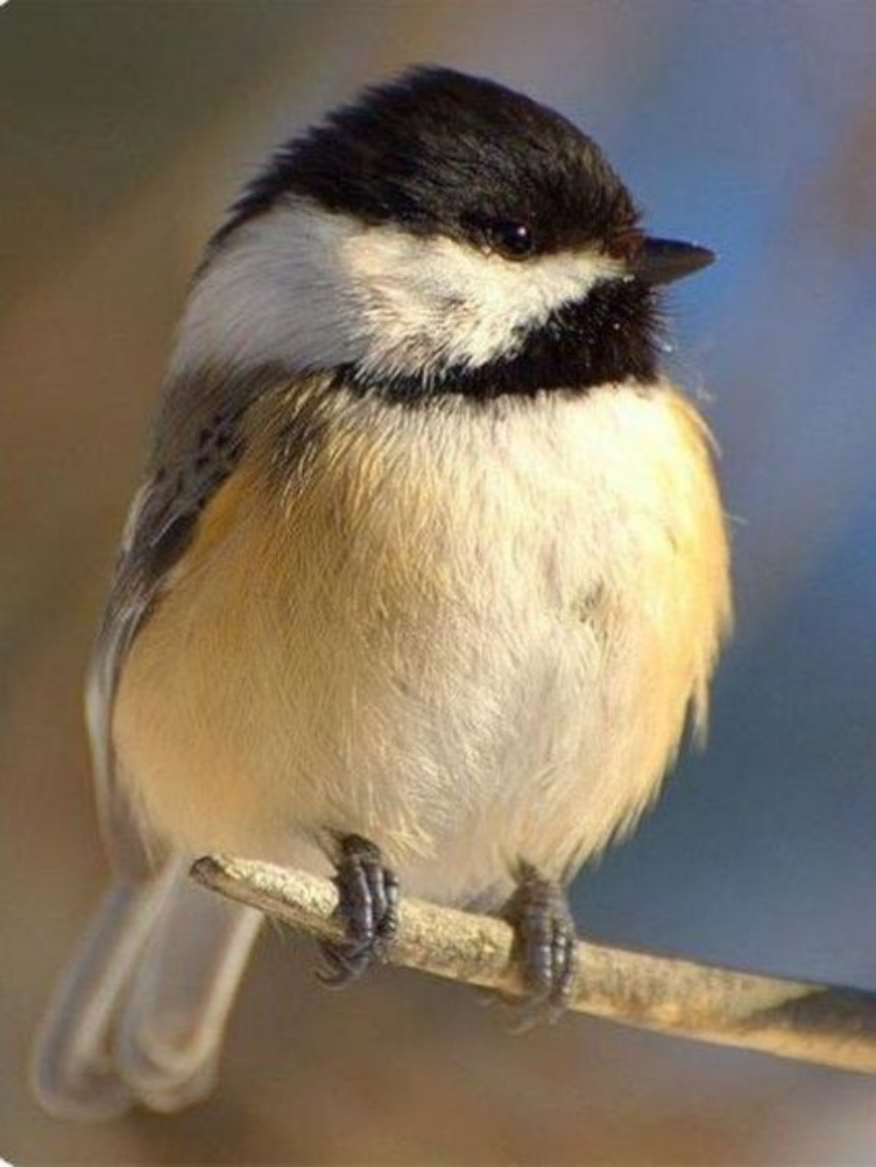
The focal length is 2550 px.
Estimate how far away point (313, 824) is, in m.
0.271
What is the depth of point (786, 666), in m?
0.268
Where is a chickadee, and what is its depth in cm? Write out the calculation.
Position in the image: (390, 569)
Opposite edges: (184, 1103), (546, 109)
Span in pixels = √((546 − 184)² + (1103 − 109)²) = 1058 px
Physical span ≈ 10.8 cm
Depth = focal length × physical span / span in pixels = 2550 × 10.8 / 1058 = 26.0 cm
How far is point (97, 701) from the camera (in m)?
0.277
